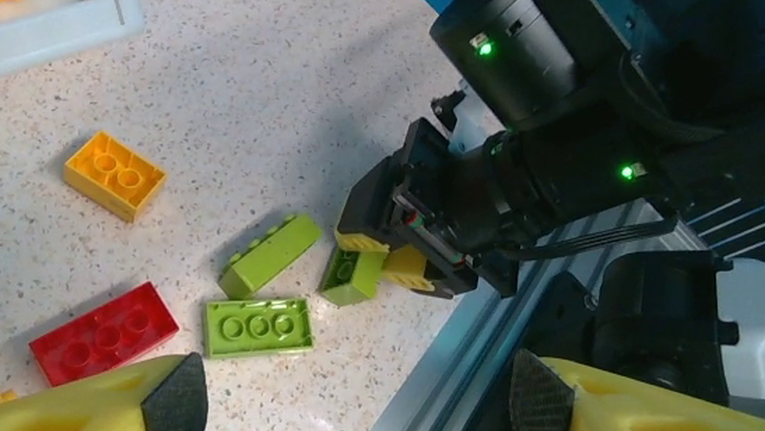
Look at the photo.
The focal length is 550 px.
Query: Do you know how wide the orange brick at <115, 175> is? Report lengths in millimetres.
Result: Maybe 50 millimetres.
Query: how far the green brick at <353, 273> from the red brick at <104, 335>
Report lengths in millimetres.
Result: It comes to 147 millimetres.
